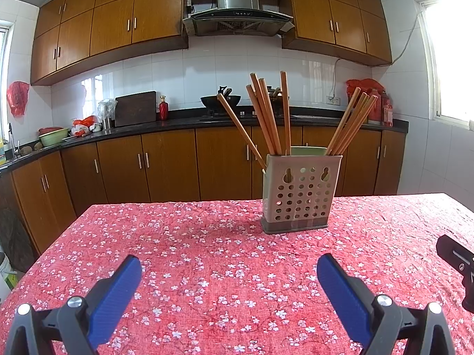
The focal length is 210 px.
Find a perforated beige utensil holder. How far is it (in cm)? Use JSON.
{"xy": [300, 180], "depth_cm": 33.3}
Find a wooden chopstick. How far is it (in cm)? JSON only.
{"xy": [224, 102], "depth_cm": 25.7}
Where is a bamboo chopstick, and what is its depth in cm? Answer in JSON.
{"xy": [356, 91], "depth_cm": 24.3}
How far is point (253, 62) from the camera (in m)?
1.670
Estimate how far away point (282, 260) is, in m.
0.305
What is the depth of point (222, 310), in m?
0.225
